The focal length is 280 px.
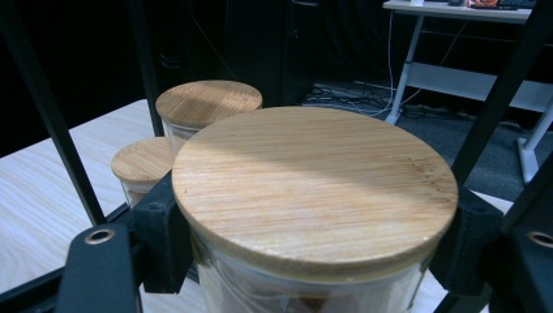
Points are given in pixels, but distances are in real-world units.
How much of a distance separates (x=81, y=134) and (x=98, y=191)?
168 millimetres

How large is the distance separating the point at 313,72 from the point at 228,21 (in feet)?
2.552

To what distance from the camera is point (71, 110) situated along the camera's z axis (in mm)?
1191

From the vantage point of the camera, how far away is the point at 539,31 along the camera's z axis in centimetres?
13.9

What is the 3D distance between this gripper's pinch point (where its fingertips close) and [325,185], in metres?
0.048

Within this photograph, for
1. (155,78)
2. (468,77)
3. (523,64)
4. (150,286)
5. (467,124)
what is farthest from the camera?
(467,124)

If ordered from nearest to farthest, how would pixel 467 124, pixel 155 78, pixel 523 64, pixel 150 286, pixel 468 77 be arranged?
pixel 150 286
pixel 523 64
pixel 155 78
pixel 468 77
pixel 467 124

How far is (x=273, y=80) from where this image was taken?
5.559 ft

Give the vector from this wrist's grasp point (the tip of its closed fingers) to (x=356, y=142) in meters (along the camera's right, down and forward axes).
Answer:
(0.014, -0.010, -0.031)

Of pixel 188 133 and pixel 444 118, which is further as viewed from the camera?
pixel 444 118

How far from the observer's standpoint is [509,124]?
6.246 ft

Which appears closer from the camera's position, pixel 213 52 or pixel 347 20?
pixel 213 52

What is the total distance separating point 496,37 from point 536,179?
1968 mm

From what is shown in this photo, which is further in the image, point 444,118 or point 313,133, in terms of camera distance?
point 444,118

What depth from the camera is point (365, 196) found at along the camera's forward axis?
62 millimetres

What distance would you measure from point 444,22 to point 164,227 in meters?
1.980

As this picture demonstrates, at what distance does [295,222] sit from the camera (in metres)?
0.055

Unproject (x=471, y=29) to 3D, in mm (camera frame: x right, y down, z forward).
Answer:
(1095, -711, 1576)

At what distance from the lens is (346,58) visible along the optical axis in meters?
2.113

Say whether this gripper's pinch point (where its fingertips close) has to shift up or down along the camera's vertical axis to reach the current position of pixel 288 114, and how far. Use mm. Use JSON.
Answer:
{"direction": "up", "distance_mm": 21}

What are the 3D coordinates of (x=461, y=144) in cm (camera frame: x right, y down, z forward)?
(109.8, -7.2, 167.2)

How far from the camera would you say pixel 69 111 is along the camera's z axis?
1189mm

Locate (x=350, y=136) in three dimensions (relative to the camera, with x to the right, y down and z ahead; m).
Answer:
(0.022, -0.006, 0.085)

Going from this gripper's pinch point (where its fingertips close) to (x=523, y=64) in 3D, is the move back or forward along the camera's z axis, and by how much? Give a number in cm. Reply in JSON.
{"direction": "forward", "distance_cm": 3.5}

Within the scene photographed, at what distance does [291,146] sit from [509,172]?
185.4 centimetres

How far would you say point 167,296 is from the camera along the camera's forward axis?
24.9 cm

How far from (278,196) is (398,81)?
2.113 meters
